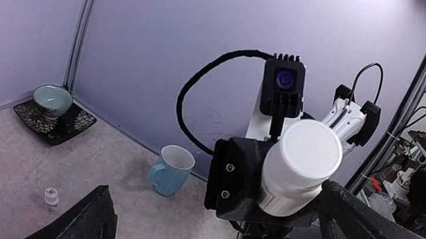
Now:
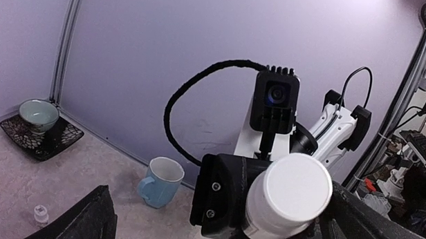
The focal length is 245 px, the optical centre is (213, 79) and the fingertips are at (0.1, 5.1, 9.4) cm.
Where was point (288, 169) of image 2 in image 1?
[301, 133]
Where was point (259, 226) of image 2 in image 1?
[276, 193]
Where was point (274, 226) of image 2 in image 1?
[291, 189]
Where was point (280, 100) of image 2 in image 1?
[287, 85]
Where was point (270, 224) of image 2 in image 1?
[287, 187]
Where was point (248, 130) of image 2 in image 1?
[258, 115]
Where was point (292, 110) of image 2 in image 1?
[299, 95]
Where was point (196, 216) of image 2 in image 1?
[211, 199]
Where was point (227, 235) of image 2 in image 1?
[242, 212]
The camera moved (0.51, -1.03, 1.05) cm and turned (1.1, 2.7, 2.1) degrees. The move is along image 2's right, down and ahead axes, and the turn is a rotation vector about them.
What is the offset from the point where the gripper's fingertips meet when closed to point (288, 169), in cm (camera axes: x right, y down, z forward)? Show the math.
Match in image 1: (301, 133)
Lens distortion: too large to triangulate
Depth by eye ≈ 8.4 cm
Right of the camera ≈ 2.8 cm
Down from the camera ≈ 3.4 cm
Offset = (right, down, depth) - fingertips = (2.8, 3.4, 8.4) - (0.1, 5.1, 9.4) = (2.7, -1.7, -1.0) cm
Would the fingertips close on that exact spot? no
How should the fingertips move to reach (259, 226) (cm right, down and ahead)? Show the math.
Match in image 1: (276, 193)
Lens distortion: too large to triangulate
Depth by eye ≈ 8.7 cm
Right of the camera ≈ 1.9 cm
Down from the camera ≈ 6.1 cm
Offset = (right, down, depth) - fingertips = (1.9, 6.1, 8.7) - (0.1, 5.1, 9.4) = (1.8, 1.0, -0.7) cm
Would the fingertips close on that exact spot? yes
